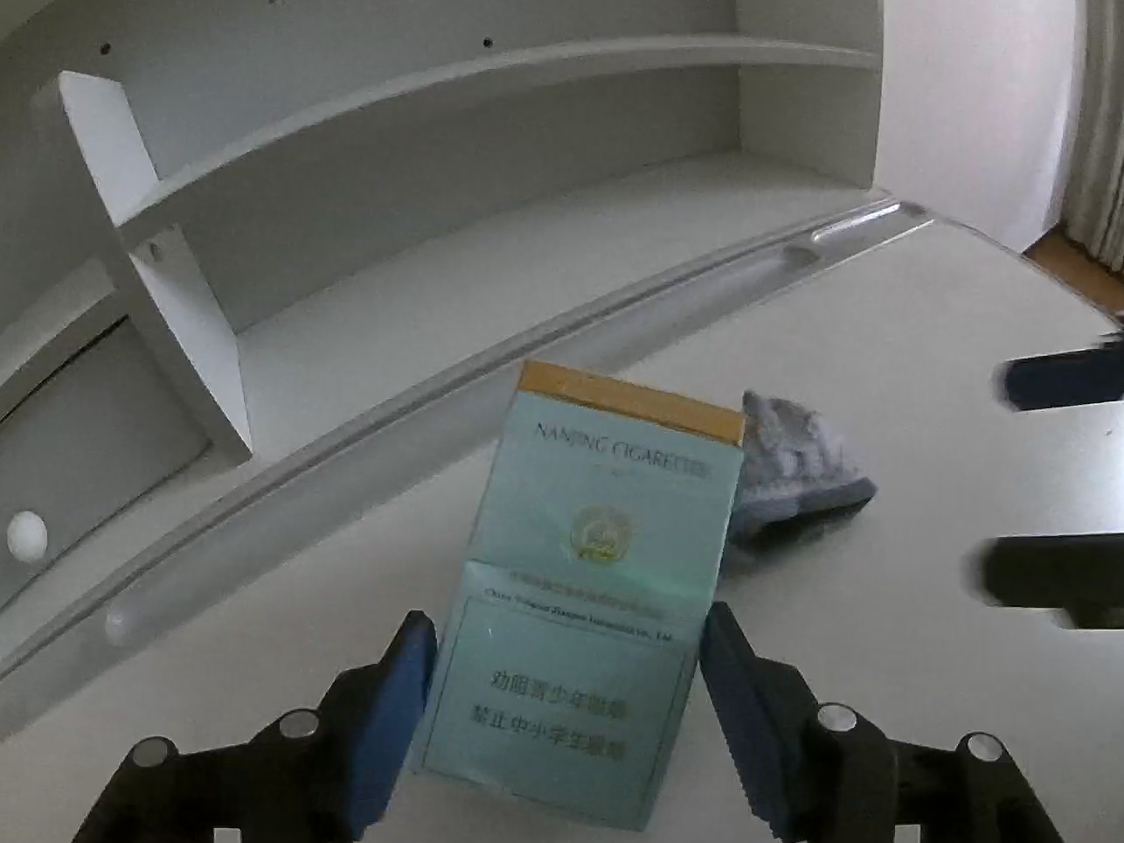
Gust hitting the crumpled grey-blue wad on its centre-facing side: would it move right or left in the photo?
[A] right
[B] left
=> [A]
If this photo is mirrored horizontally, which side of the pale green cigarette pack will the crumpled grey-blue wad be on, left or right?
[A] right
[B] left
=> [B]
